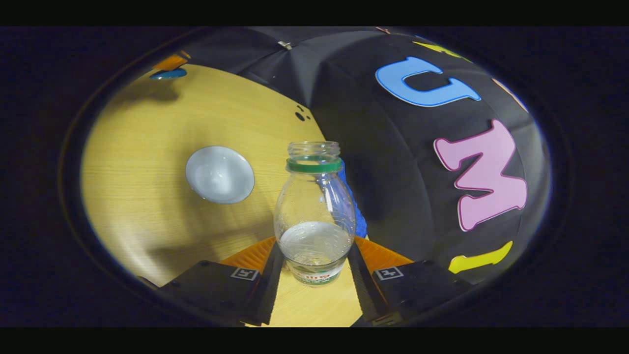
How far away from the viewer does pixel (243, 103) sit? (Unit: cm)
28.1 cm
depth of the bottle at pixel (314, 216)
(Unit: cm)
9.7 cm
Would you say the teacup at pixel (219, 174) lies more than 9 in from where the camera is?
no
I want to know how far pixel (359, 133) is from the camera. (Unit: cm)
46.9 cm
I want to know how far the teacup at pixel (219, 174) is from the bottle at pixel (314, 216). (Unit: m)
0.155 m
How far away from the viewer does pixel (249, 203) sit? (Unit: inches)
8.4 in
